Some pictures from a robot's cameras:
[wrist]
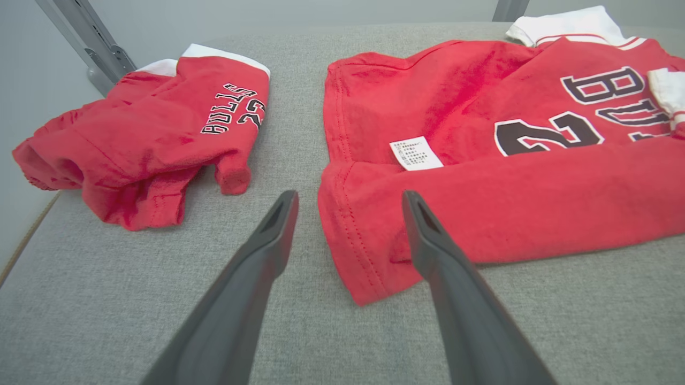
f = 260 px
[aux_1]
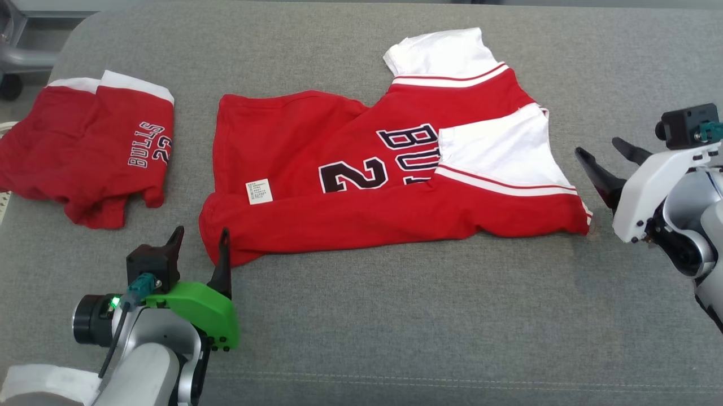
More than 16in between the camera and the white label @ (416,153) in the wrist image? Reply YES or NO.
NO
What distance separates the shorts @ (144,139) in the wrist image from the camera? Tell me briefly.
Around 6.6in.
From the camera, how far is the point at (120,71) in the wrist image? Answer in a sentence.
The point at (120,71) in the wrist image sits about 27.4in away.
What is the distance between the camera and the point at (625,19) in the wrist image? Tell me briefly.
Looks like 23.0in.
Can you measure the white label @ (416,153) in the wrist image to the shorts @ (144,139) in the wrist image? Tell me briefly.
About 7.1in.
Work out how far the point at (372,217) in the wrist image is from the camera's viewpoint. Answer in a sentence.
I'd estimate 5.5in.
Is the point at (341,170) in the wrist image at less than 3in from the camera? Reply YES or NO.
NO
